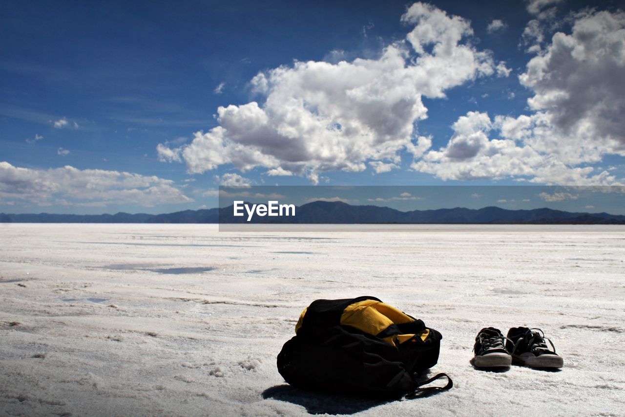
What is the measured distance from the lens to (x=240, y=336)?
4.58 meters

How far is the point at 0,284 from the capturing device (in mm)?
8016

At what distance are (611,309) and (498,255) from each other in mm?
9850

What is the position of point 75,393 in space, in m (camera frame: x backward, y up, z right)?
(-2.94, -1.31, -1.68)

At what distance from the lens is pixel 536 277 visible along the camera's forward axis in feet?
30.3

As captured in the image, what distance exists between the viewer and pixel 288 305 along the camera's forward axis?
615 centimetres

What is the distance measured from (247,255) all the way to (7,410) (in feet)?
39.6

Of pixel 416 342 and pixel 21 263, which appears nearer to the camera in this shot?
pixel 416 342

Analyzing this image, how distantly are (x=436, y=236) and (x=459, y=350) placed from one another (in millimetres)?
30206

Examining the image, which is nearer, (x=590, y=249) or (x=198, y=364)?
(x=198, y=364)

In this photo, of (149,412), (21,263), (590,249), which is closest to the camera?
(149,412)

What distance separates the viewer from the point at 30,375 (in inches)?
129

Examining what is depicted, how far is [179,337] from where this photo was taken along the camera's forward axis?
450 centimetres

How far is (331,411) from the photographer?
8.87 ft

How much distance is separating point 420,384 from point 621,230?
74.0 metres

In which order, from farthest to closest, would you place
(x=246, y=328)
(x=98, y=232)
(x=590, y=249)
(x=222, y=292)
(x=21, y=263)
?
(x=98, y=232), (x=590, y=249), (x=21, y=263), (x=222, y=292), (x=246, y=328)

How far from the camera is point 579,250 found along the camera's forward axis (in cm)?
1811

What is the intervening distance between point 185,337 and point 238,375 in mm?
1379

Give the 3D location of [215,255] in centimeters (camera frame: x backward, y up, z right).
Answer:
(-1476, -168, -346)

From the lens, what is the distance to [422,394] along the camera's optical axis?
2.93 meters

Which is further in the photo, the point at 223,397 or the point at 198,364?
the point at 198,364

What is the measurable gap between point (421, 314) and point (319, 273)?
456 cm

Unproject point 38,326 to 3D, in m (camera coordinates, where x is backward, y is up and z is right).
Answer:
(-4.87, -1.38, -3.21)
